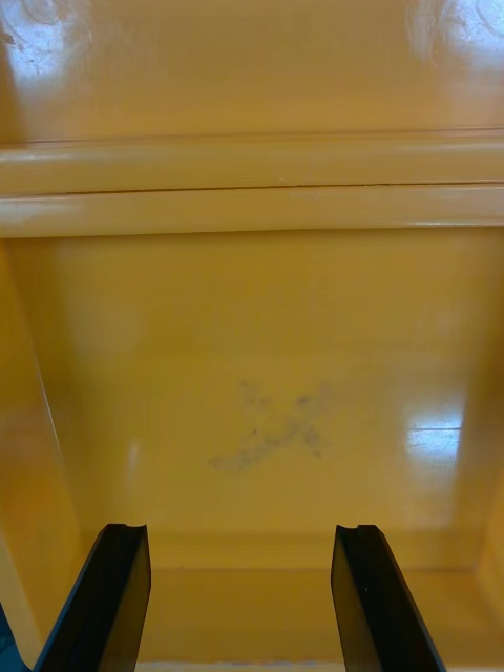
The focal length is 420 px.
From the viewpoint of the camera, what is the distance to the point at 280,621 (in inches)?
11.37

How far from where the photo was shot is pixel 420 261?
0.221 m

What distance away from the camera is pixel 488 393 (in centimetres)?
25.4

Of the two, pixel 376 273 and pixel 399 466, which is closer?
pixel 376 273

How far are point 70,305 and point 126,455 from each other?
10.7cm

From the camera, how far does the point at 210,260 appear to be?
8.76 inches

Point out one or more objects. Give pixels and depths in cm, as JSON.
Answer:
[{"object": "empty bin floor", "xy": [264, 399], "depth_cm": 25.7}]

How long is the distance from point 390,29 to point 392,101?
0.092 feet

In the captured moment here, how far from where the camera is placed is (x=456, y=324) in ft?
0.774

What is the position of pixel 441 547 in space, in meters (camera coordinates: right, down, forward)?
(0.150, 0.160, 0.309)

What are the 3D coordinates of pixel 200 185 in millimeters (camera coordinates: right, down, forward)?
(-15, -53, 146)

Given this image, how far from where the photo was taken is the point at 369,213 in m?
0.149

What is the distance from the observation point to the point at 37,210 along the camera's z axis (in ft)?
0.491

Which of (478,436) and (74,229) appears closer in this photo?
(74,229)

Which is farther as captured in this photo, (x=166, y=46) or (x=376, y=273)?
(x=376, y=273)

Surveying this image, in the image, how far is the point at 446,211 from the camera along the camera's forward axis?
0.148 metres

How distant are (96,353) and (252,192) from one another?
14.7cm

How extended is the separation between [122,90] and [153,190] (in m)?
0.079
